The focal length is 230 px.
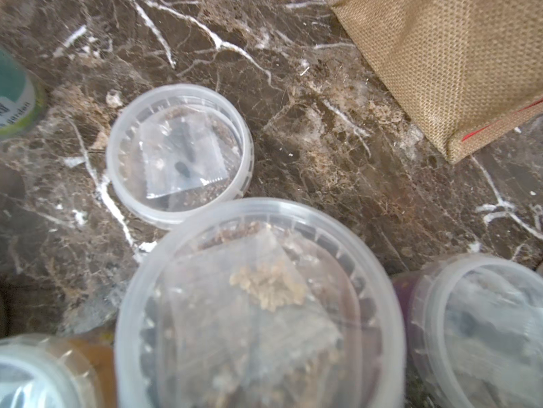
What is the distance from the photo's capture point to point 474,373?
0.10 meters

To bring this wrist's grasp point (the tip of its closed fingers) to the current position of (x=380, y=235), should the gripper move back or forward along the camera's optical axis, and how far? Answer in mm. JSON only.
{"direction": "forward", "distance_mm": 79}

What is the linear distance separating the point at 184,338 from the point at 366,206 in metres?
0.16

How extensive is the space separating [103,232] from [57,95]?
117mm

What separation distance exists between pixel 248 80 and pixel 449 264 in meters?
0.19

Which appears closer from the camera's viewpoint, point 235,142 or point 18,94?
point 235,142

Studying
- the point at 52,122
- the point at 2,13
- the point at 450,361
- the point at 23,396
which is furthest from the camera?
the point at 2,13

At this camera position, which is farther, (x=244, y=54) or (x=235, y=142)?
(x=244, y=54)

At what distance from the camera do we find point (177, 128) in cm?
11.5

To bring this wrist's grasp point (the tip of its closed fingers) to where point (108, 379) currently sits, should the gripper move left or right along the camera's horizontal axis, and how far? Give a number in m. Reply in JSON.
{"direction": "left", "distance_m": 0.070}

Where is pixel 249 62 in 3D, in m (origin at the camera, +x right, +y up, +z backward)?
(-0.020, 0.118, -0.203)

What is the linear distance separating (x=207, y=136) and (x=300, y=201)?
8.6 centimetres

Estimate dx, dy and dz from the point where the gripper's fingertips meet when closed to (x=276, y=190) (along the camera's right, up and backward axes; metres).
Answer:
(0.007, 0.060, -0.079)

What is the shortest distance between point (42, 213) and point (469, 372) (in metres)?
0.26

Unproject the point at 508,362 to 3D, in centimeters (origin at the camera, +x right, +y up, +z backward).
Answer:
(10.2, -6.4, -10.4)

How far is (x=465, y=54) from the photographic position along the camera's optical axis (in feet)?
0.52

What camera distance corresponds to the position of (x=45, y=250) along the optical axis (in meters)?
0.15

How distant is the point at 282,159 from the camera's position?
18.2 centimetres

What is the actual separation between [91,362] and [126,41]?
0.23 metres

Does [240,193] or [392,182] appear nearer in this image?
[240,193]

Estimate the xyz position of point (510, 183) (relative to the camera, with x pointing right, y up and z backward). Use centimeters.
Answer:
(19.9, 1.6, -20.0)

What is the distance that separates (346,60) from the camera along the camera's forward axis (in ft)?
0.71

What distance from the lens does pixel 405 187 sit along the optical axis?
18.8cm

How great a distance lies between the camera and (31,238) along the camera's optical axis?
5.78 inches

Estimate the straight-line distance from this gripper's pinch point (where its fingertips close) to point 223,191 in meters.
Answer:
0.06

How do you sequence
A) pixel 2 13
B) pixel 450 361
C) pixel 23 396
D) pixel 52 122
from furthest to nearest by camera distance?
pixel 2 13, pixel 52 122, pixel 450 361, pixel 23 396

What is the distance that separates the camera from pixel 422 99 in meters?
0.19
